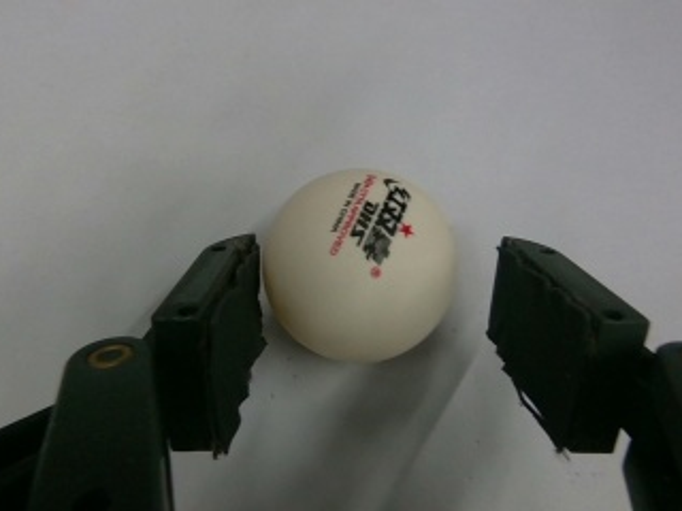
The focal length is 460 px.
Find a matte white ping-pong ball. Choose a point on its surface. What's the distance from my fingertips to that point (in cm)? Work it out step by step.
Where the fingertips would meet: pixel (376, 282), depth: about 11.2 cm
Matte white ping-pong ball: pixel (359, 265), depth: about 7.8 cm
Forward = object depth - fingertip depth = 7.8 - 11.2 = -3.4 cm
Right of the fingertips: about -0.6 cm
Down from the fingertips: about -0.5 cm
Distance = sqrt(forward^2 + right^2 + down^2) = sqrt((-3.4)^2 + (-0.6)^2 + (-0.5)^2) = 3.5 cm
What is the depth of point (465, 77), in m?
0.14
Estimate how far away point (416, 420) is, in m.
0.11
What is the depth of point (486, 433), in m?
0.11
